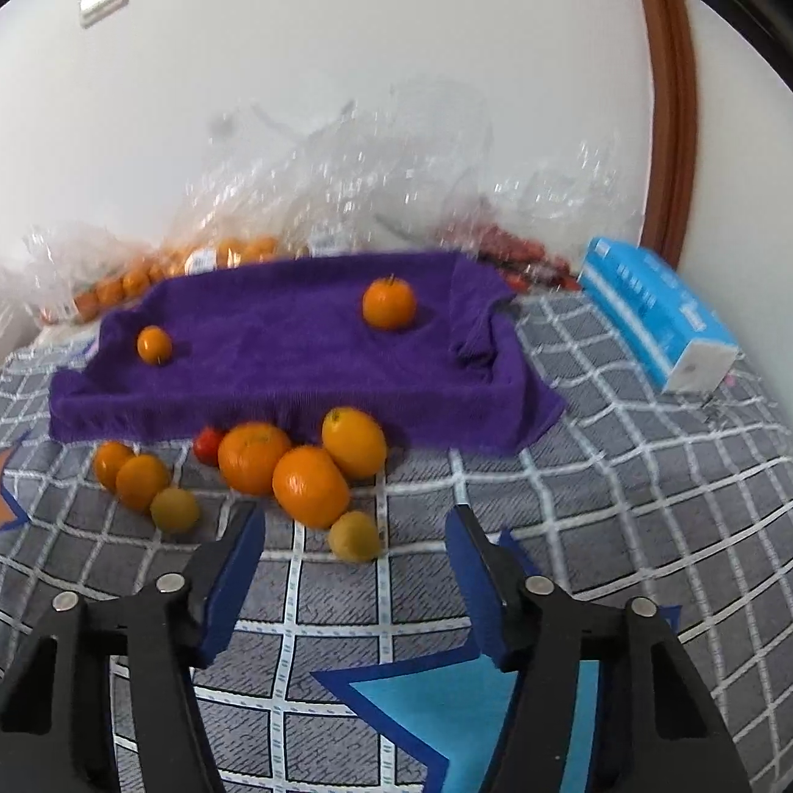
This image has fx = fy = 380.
Suppose the robot is aiming for the small yellow-green fruit near x=352, y=538 but is positioned above the blue tissue pack by mistake. To fix this, should it move left or right?
Options: left | right
Answer:
left
Horizontally speaking, is the blue tissue pack between the small yellow-green fruit near x=352, y=538 and the right edge of the image?
Options: no | yes
Answer:
yes
Sweeping upward from the bottom border of the picture, would the blue tissue pack be reached before the small yellow-green fruit near x=352, y=538?
Options: no | yes
Answer:
no
Measuring distance in pixels from the image's bottom edge, which of the blue tissue pack or the small yellow-green fruit near x=352, y=538 is farther?
Options: the blue tissue pack | the small yellow-green fruit
Answer:
the blue tissue pack
